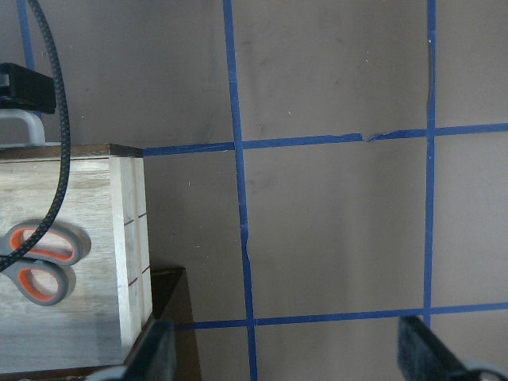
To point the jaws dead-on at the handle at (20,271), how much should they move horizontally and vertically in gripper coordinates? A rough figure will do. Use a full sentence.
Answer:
To center the handle at (20,271) on the tool axis, the gripper moves 0.24 m left and 0.04 m down.
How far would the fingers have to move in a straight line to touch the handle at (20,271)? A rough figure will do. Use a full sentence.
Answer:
Distance from the claw tips to the handle at (20,271) is estimated at 0.30 m.
